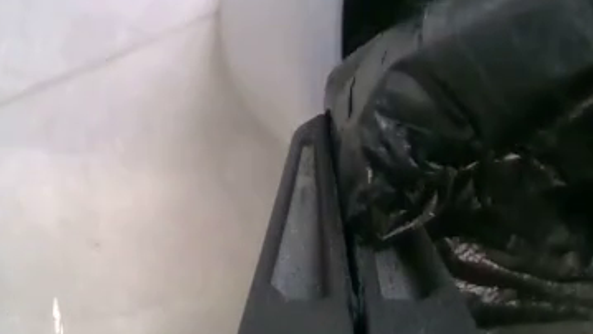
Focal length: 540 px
What's the camera's distance to pixel [109, 273]?
Roughly 38.7 cm.
distance from camera to pixel [68, 225]?
Roughly 36.7 cm.
Depth check: is pixel [261, 149] in front of pixel [56, 83] from the camera's point of view? (yes/no)
No.
